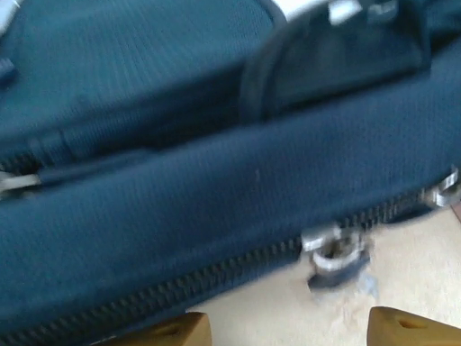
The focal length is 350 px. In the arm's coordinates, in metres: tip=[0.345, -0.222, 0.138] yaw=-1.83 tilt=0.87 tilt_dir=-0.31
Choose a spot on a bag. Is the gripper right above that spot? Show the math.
Bag: pixel (269, 163)
Where the gripper would land: (273, 339)
Error right in the image ≈ -0.007 m
Error up in the image ≈ 0.021 m
Image right, in the arm's axes = (cos(yaw), sin(yaw)) = (cos(-1.83), sin(-1.83)) = (-0.256, -0.967)
Image up, in the arm's axes = (-sin(yaw), cos(yaw)) = (0.967, -0.256)
Move = error right × image right + error up × image up = -0.007 × (-0.256, -0.967) + 0.021 × (0.967, -0.256) = (0.022, 0.001) m
Goal = tip + move = (0.345, -0.222) + (0.022, 0.001) = (0.367, -0.221) m
Length of the move = √(0.022² + 0.001²) = 0.022 m
Lined up (within 0.02 m)? 0.022 ≥ 0.02, so no
